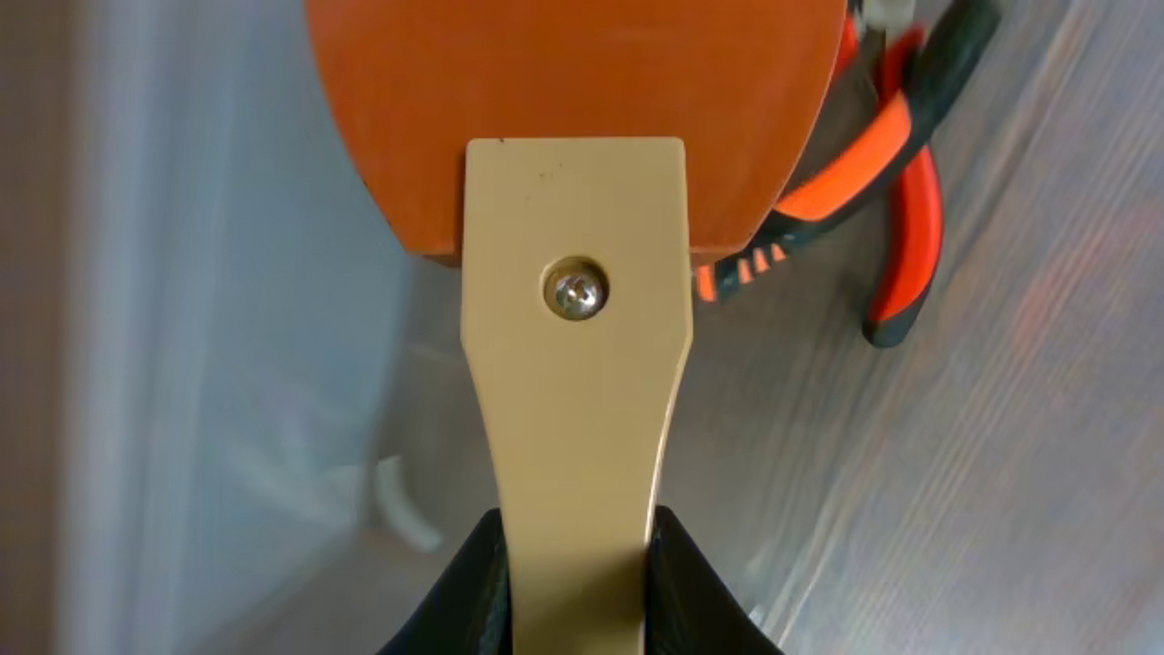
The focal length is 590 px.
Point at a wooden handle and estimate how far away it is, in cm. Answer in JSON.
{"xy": [575, 201], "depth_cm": 7.9}
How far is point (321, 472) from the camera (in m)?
0.23
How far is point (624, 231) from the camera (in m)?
0.08
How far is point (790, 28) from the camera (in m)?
0.08
